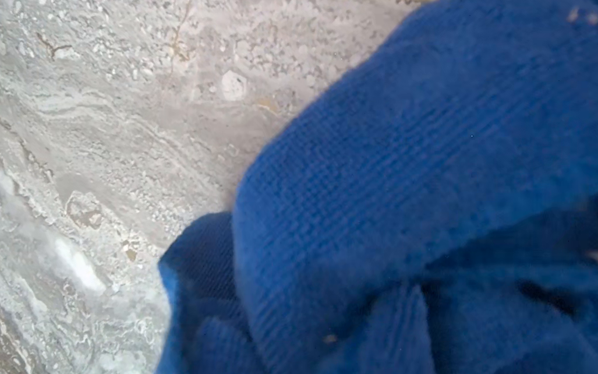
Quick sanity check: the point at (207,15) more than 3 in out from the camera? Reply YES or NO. YES.
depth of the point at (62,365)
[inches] 8 in.
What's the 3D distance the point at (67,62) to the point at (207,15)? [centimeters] 7 cm.
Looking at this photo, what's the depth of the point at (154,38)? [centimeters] 15 cm.
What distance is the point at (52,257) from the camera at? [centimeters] 19 cm.
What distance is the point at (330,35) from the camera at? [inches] 5 in.
